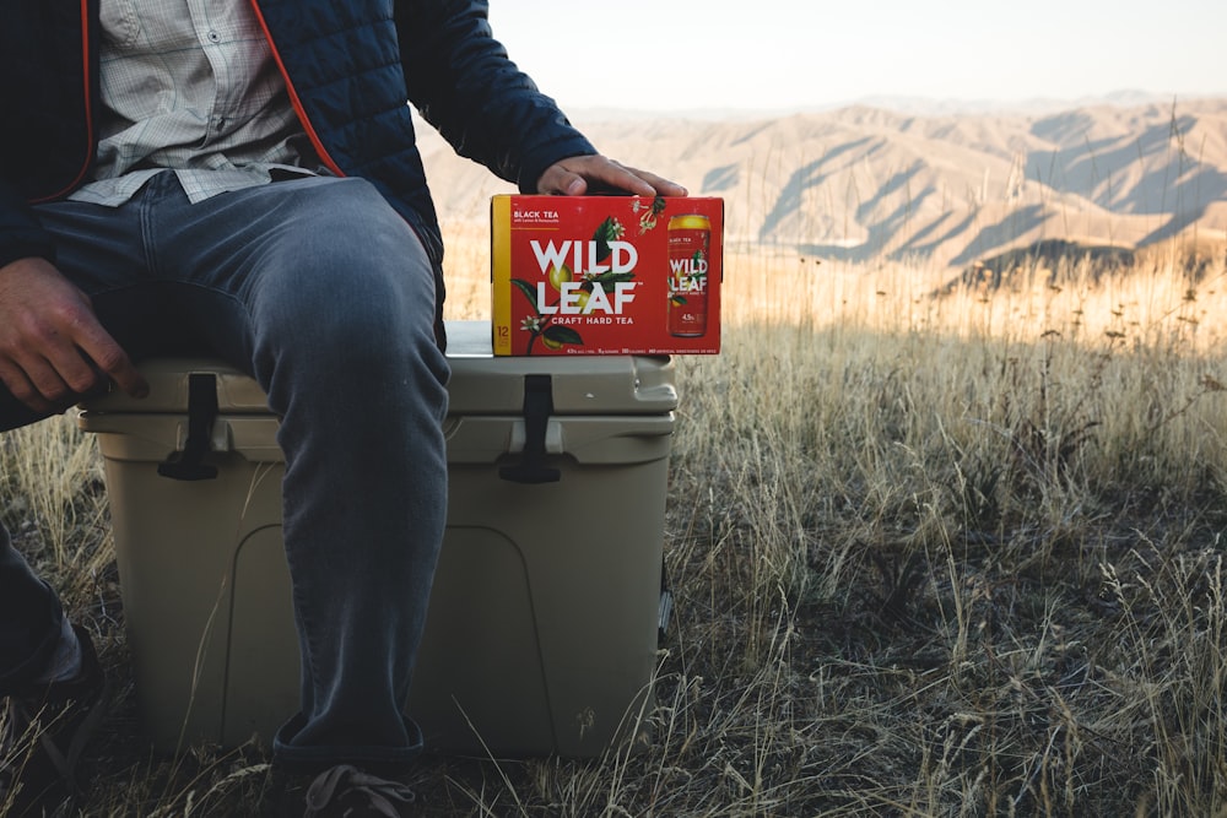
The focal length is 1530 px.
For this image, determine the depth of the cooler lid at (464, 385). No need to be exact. 152 cm, roughly.
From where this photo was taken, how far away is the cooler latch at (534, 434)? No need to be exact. It's about 151 cm away.
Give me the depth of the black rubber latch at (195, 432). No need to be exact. It's 148 cm away.
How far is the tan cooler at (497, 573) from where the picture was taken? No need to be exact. About 157 cm from the camera.
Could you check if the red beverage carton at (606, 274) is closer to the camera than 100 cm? no
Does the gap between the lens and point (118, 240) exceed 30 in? yes
